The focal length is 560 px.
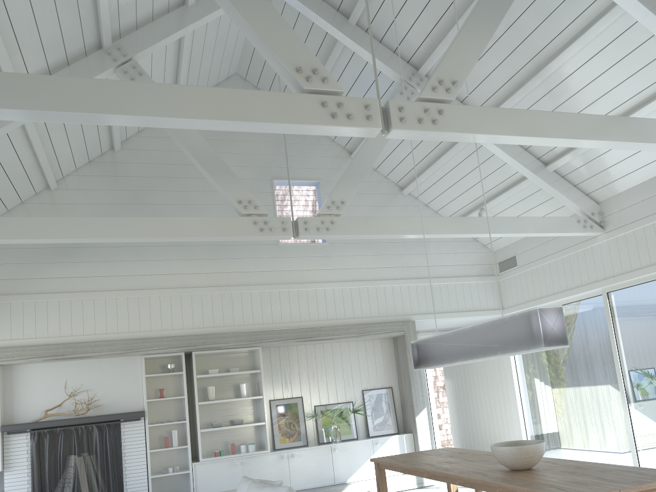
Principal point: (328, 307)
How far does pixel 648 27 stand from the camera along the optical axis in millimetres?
4721

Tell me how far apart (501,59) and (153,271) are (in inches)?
195

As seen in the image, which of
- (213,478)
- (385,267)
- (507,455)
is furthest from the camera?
(385,267)

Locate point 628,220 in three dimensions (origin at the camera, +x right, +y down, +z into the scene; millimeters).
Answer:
(3578, -1048, 6732)

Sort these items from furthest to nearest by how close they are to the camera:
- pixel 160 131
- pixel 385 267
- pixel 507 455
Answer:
pixel 385 267 > pixel 160 131 > pixel 507 455

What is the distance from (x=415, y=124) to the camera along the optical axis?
3704mm

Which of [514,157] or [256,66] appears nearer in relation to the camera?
[514,157]

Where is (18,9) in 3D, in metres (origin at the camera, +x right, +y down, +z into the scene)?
(-2.43, -2.34, 4.43)

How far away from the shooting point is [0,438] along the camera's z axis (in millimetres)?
6626

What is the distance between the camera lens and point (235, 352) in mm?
8040

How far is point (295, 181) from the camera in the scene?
8.44 meters

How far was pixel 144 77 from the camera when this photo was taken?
18.4 ft

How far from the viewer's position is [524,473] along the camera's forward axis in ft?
13.0

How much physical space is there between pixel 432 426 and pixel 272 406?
4.84 m

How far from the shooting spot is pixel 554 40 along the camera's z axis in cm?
551

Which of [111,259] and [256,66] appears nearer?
[111,259]

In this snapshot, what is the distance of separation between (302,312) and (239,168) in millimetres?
2286

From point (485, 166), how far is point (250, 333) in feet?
12.7

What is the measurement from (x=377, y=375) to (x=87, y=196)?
4.81 metres

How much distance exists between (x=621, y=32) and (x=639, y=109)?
85 cm

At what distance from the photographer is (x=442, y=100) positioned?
383cm

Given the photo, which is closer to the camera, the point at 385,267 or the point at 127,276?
the point at 127,276

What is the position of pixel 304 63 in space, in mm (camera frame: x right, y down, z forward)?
(-146, -1527, 3531)
